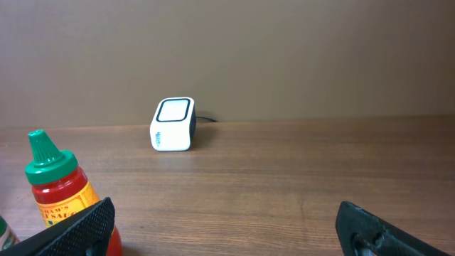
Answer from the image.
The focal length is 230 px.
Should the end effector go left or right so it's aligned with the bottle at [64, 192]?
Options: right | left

left

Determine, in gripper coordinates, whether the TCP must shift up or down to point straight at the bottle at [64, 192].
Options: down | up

down

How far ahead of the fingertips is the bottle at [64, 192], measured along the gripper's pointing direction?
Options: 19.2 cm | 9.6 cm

9.6 cm

